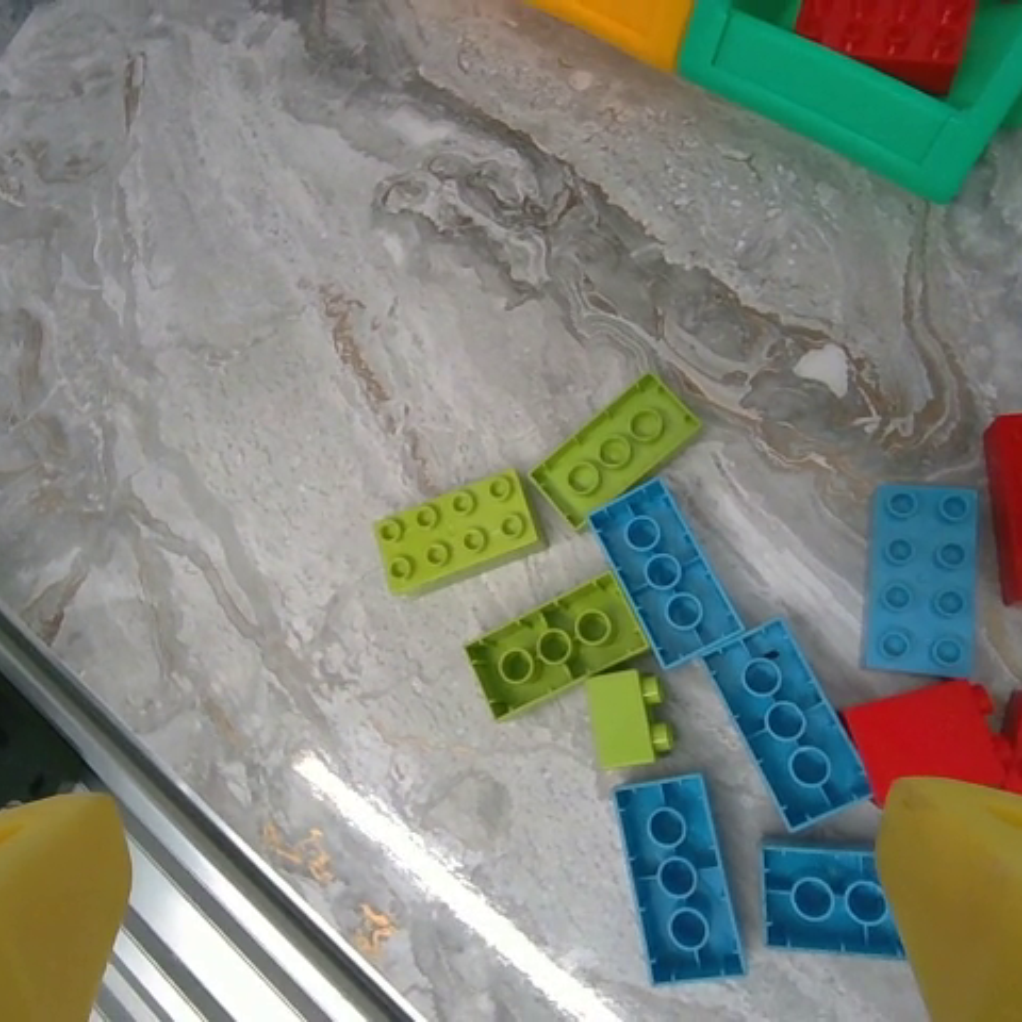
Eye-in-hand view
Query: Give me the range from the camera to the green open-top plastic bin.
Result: 12.4 in
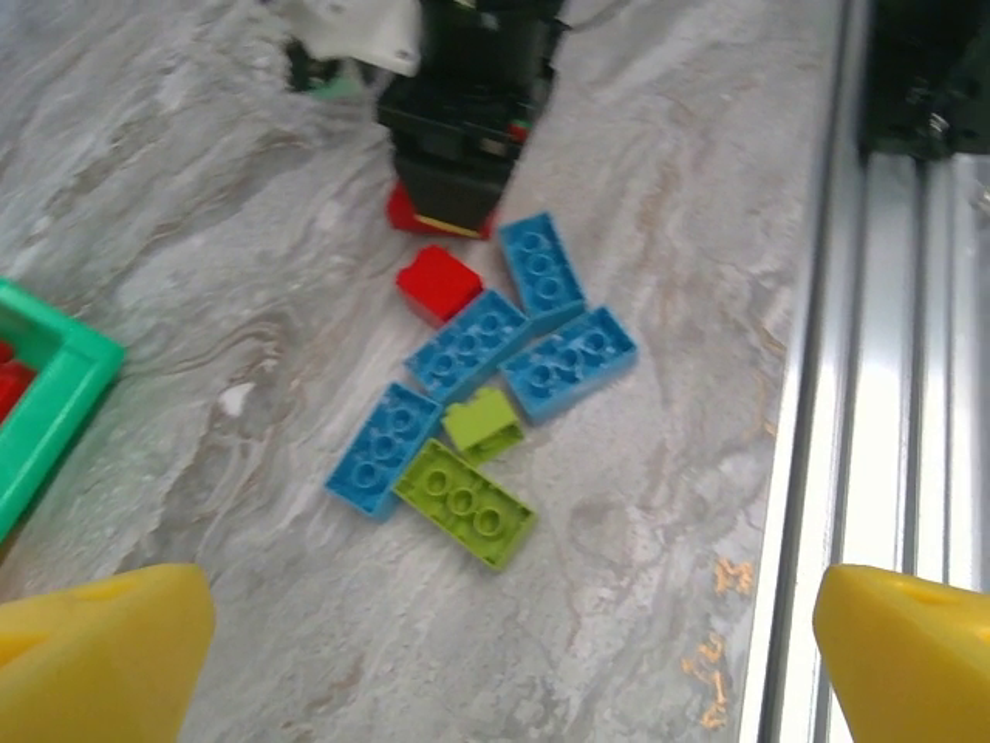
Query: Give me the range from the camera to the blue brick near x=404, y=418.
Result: 12.3 in
